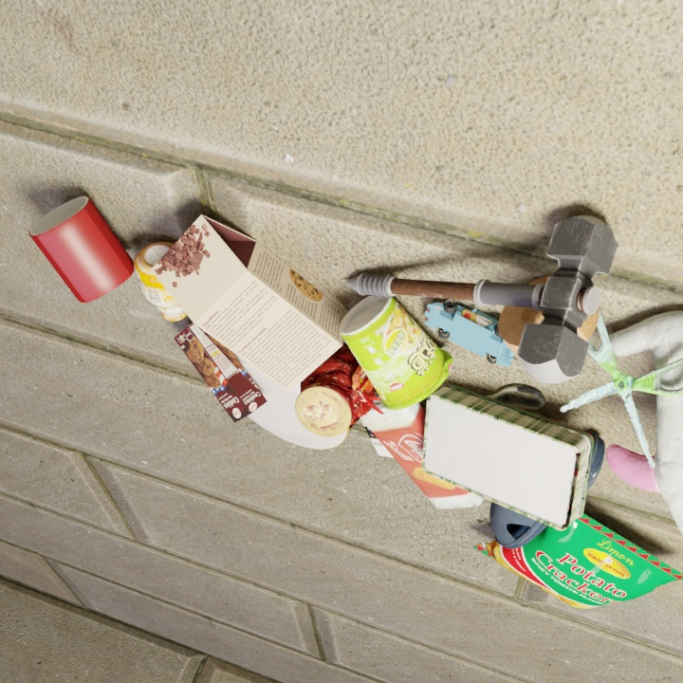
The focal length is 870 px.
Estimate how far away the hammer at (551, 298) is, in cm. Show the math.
Opposite edges: (355, 274), (581, 371)
True span across the line of sight ≈ 24.4 cm
Span in pixels = sqrt((581 - 355)^2 + (371 - 274)^2) = 246 px
Distance = focal length * true span / span in pixels = 870 * 24.4 / 246 = 86.3 cm
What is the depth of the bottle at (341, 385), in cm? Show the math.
Opposite edges: (302, 425), (362, 370)
True span across the line of sight ≈ 9.9 cm
Span in pixels = sqrt((362 - 302)^2 + (425 - 370)^2) = 81 px
Distance = focal length * true span / span in pixels = 870 * 9.9 / 81 = 106.3 cm
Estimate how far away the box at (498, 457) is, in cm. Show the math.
Opposite edges: (424, 427), (589, 487)
True span across the line of sight ≈ 20.7 cm
Span in pixels = sqrt((589 - 424)^2 + (487 - 427)^2) = 176 px
Distance = focal length * true span / span in pixels = 870 * 20.7 / 176 = 102.3 cm
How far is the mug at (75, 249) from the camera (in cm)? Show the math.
Opposite edges: (53, 209), (111, 291)
True span across the line of sight ≈ 12.0 cm
Span in pixels = sqrt((111 - 53)^2 + (291 - 209)^2) = 100 px
Distance = focal length * true span / span in pixels = 870 * 12.0 / 100 = 104.4 cm
